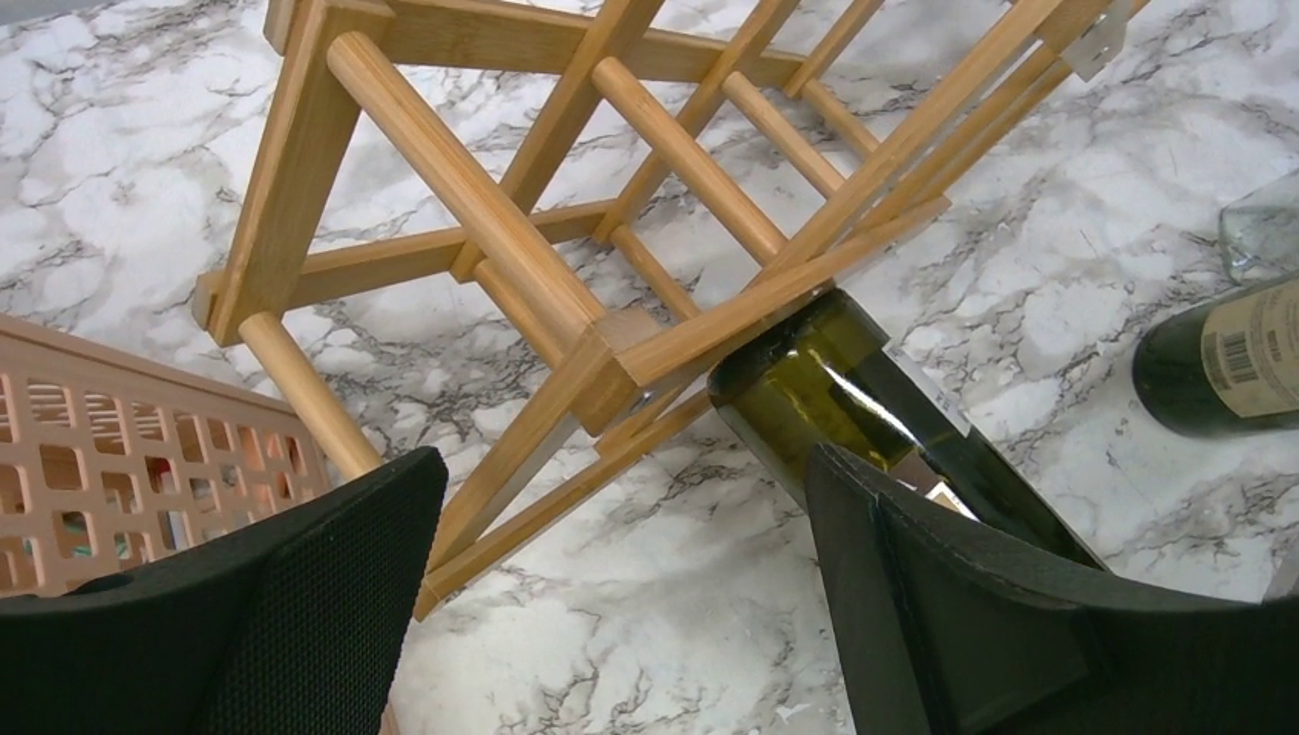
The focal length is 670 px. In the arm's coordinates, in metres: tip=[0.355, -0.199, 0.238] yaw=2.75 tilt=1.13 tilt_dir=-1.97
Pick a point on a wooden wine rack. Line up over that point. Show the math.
Wooden wine rack: pixel (624, 360)
Going straight down, the gripper lands at: (628, 511)
Offset right in the picture: about 0.000 m
Offset up in the picture: about 0.017 m
Picture right, in the arm's axes = (cos(yaw), sin(yaw)) = (cos(2.75), sin(2.75)) = (-0.924, 0.382)
Picture up, in the arm's axes = (-sin(yaw), cos(yaw)) = (-0.382, -0.924)
Move = offset right * picture right + offset up * picture up = 0.000 * (-0.924, 0.382) + 0.017 * (-0.382, -0.924) = (-0.006, -0.016) m
Goal = tip + move = (0.355, -0.199) + (-0.006, -0.016) = (0.349, -0.215) m
Distance to move = sqrt((-0.006)^2 + (-0.016)^2) = 0.017 m
Lined up before the move (within 0.02 m)? 0.017 < 0.02, so yes
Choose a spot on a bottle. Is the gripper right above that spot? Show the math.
Bottle: pixel (1215, 360)
Going straight down, the gripper lands at: (628, 511)
Offset right in the picture: about 0.291 m
Offset up in the picture: about 0.069 m
Picture right, in the arm's axes = (cos(yaw), sin(yaw)) = (cos(2.75), sin(2.75)) = (-0.924, 0.382)
Picture up, in the arm's axes = (-sin(yaw), cos(yaw)) = (-0.382, -0.924)
Move = offset right * picture right + offset up * picture up = 0.291 * (-0.924, 0.382) + 0.069 * (-0.382, -0.924) = (-0.295, 0.047) m
Goal = tip + move = (0.355, -0.199) + (-0.295, 0.047) = (0.060, -0.152) m
Distance to move = sqrt((-0.295)^2 + 0.047^2) = 0.299 m
Lined up (within 0.02 m)? 0.299 >= 0.02, so no
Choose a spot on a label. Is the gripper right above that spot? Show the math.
Label: pixel (1252, 325)
Going straight down, the gripper lands at: (628, 511)
Offset right in the picture: about 0.290 m
Offset up in the picture: about 0.080 m
Picture right, in the arm's axes = (cos(yaw), sin(yaw)) = (cos(2.75), sin(2.75)) = (-0.924, 0.382)
Picture up, in the arm's axes = (-sin(yaw), cos(yaw)) = (-0.382, -0.924)
Move = offset right * picture right + offset up * picture up = 0.290 * (-0.924, 0.382) + 0.080 * (-0.382, -0.924) = (-0.299, 0.037) m
Goal = tip + move = (0.355, -0.199) + (-0.299, 0.037) = (0.056, -0.162) m
Distance to move = sqrt((-0.299)^2 + 0.037^2) = 0.301 m
Lined up (within 0.02 m)? 0.301 >= 0.02, so no
